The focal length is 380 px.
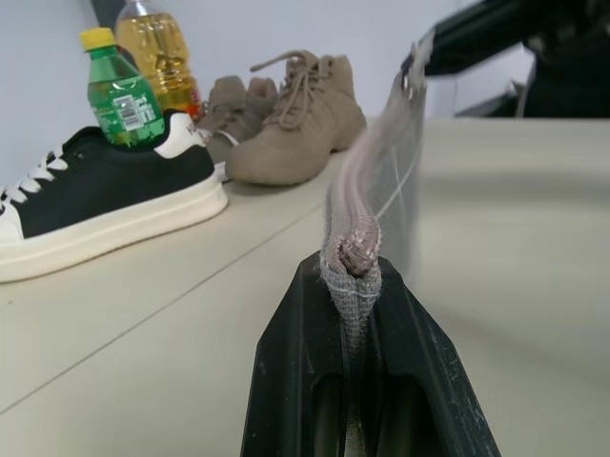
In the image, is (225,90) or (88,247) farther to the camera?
(225,90)

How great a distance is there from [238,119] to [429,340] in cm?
48.7

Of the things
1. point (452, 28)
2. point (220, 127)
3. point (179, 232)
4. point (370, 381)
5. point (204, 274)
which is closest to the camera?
point (370, 381)

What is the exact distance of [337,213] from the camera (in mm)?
75

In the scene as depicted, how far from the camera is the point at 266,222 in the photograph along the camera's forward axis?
0.38 m

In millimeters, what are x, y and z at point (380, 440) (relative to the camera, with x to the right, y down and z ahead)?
(13, 36, 64)

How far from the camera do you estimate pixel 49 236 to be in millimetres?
337

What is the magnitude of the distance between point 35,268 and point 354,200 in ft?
1.20

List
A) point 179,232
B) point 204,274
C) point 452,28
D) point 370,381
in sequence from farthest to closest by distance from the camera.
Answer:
point 179,232, point 204,274, point 452,28, point 370,381

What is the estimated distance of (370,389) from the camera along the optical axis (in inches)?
2.55

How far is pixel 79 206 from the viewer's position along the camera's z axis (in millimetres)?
343

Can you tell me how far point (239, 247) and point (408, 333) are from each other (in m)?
0.29

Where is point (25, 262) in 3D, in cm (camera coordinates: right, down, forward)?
(-25.1, 2.8, 33.6)

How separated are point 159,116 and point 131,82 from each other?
39 millimetres

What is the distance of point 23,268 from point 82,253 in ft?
0.16

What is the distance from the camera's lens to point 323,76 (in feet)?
1.54

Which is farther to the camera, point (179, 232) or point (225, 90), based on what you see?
point (225, 90)

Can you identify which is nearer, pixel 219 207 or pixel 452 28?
pixel 452 28

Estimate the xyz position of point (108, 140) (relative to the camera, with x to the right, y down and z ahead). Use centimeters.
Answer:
(-19.0, -8.9, 36.3)

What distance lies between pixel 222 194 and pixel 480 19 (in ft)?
0.97

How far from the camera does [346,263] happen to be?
0.215ft

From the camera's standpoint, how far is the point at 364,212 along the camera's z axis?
0.239ft

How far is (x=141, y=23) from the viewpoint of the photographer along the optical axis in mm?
497
